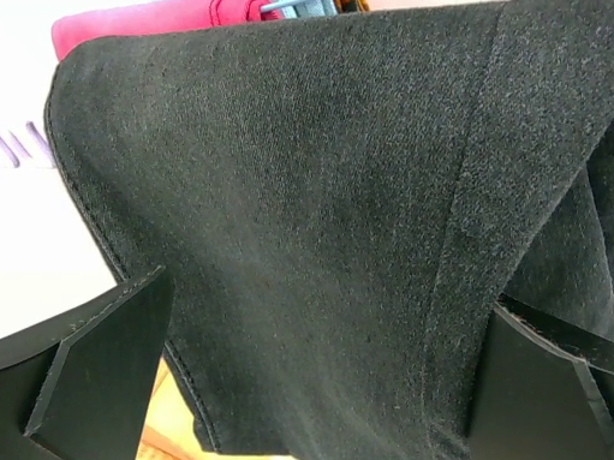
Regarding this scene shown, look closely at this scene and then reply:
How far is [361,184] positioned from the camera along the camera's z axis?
119 mm

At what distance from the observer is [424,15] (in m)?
0.106

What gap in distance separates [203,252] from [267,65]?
77 millimetres

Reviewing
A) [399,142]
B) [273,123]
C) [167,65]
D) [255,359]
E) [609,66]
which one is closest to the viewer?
[609,66]

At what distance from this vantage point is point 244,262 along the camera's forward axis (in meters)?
0.165

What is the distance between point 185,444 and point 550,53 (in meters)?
0.515

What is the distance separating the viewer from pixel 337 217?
5.03 inches

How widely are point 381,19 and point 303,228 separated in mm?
60

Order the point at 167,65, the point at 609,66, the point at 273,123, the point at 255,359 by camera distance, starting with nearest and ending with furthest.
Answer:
the point at 609,66 → the point at 273,123 → the point at 167,65 → the point at 255,359

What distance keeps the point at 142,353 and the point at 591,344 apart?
0.339ft

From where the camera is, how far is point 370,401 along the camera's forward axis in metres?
0.156

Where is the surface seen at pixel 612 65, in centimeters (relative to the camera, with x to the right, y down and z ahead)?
(5.6, -3.0, 8.6)

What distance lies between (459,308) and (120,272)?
145 millimetres

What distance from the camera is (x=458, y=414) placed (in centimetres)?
11.8

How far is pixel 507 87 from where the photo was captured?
0.306 ft

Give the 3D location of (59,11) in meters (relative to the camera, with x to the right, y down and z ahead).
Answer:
(-0.285, -0.252, 0.523)

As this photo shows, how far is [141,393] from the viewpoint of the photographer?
0.401 feet

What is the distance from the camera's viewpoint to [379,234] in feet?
0.396

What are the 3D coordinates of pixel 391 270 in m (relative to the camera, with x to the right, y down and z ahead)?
(0.022, 0.011, 0.122)

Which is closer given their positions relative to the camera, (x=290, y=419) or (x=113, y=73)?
(x=113, y=73)

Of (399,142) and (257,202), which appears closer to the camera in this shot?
(399,142)
